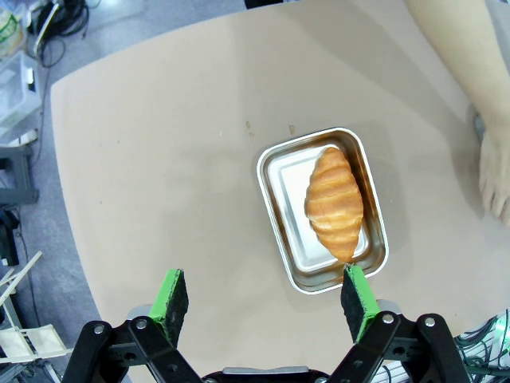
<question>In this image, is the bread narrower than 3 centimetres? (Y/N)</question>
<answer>N.</answer>
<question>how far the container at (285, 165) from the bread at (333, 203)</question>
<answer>8.0 centimetres.</answer>
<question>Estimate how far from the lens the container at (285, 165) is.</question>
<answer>36.8 centimetres.</answer>
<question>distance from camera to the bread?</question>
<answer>33.1 centimetres.</answer>
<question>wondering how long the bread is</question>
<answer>13.6 centimetres.</answer>
